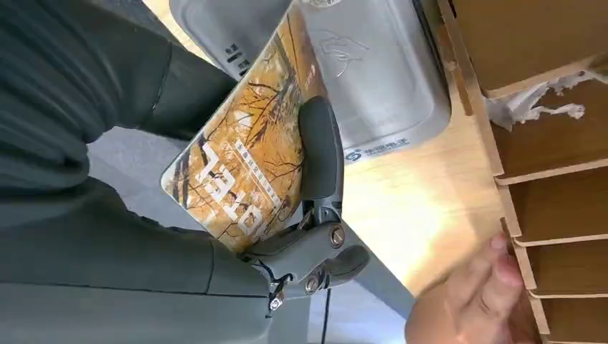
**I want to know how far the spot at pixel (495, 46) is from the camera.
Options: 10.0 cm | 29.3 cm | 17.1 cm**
10.0 cm

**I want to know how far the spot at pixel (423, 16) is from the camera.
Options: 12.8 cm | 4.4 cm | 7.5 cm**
12.8 cm

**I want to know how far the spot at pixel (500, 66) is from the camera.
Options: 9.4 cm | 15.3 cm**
9.4 cm

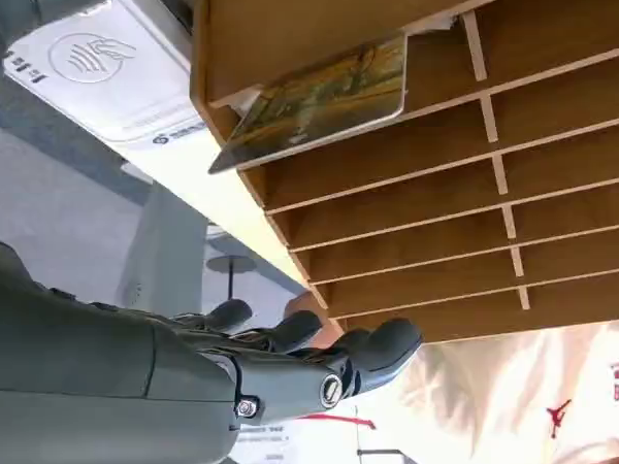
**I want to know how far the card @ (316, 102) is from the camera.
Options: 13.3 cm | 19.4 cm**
13.3 cm

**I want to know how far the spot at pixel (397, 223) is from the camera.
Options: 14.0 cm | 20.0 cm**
20.0 cm

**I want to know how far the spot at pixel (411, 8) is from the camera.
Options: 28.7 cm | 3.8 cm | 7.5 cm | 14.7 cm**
14.7 cm

